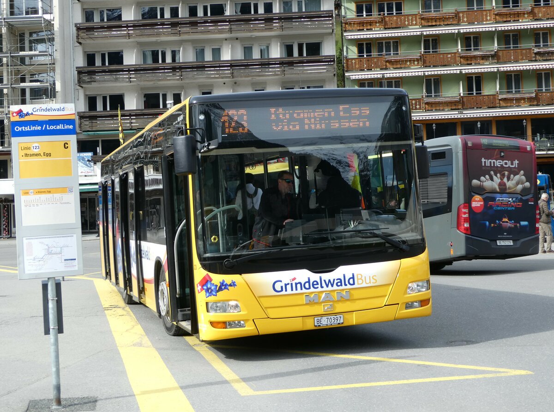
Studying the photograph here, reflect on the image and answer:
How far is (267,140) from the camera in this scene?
812cm

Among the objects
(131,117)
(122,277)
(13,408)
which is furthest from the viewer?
(131,117)

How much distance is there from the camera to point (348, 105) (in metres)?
8.41

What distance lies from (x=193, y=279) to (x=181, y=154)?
147cm

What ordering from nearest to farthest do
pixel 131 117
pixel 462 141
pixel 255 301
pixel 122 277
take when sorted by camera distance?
pixel 255 301 < pixel 122 277 < pixel 462 141 < pixel 131 117

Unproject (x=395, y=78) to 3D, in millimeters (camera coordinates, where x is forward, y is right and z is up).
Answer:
(53969, 8217, 8874)

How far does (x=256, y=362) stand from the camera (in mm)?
7996

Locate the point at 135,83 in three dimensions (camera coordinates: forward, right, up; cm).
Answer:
(5425, -984, 857)

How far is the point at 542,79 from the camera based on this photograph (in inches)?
2131

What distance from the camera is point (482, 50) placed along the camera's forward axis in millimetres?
53500

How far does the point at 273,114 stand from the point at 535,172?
11810 millimetres

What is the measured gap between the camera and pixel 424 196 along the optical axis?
727 inches

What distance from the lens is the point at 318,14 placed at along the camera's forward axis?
53812 millimetres

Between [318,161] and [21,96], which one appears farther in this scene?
[21,96]

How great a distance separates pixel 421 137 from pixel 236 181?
2327 millimetres

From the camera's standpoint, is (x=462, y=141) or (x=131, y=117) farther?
(x=131, y=117)

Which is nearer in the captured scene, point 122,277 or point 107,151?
point 122,277

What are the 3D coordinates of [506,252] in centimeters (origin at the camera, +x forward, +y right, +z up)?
(1769, 521, -106)

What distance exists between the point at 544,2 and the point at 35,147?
5343cm

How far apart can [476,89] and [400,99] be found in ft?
157

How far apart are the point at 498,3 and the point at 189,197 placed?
50.9 meters

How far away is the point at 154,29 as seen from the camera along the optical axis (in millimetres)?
54375

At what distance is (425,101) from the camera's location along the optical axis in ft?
176
